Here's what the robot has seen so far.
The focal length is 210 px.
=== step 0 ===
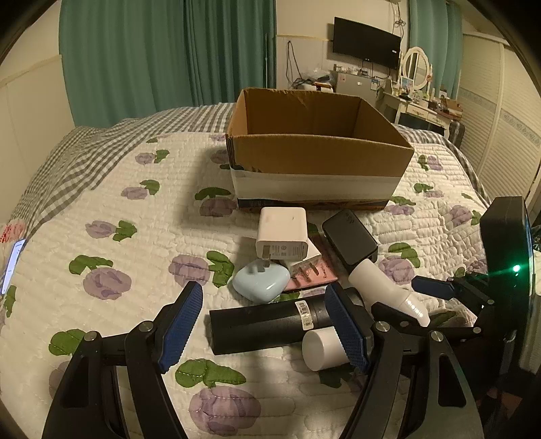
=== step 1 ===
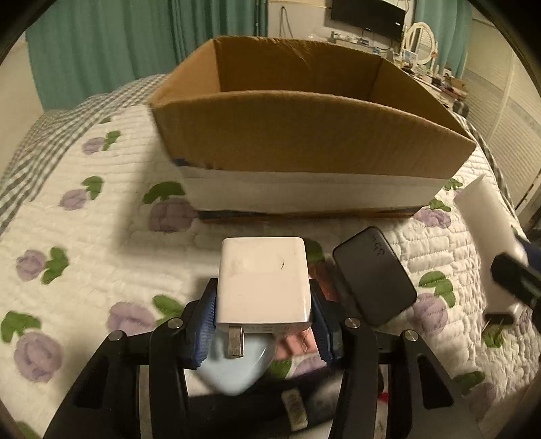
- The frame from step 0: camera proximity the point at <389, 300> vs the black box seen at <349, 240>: The point at <389, 300>.
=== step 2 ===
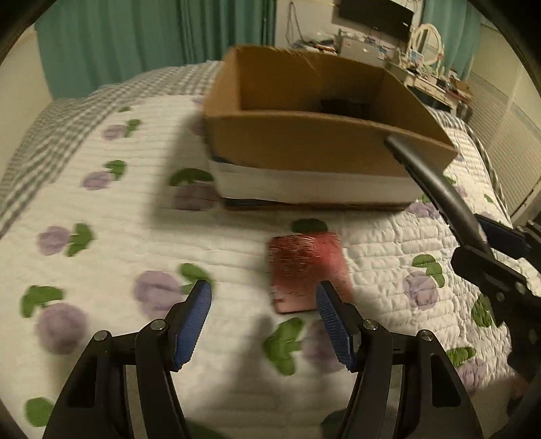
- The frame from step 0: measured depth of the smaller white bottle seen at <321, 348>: 5.2 in.
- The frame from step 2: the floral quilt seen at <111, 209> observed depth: 7.0 in.
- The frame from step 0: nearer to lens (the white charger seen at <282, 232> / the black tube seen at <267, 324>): The black tube.
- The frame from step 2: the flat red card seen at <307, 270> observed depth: 6.8 in.
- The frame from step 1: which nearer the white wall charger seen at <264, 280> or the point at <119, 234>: The white wall charger seen at <264, 280>.
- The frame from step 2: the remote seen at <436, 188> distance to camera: 3.1 in.
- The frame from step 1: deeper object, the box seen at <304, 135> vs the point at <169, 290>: The point at <169, 290>.
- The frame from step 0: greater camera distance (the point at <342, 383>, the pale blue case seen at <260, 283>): The pale blue case seen at <260, 283>.
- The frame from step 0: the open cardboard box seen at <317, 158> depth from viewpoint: 7.8 in.
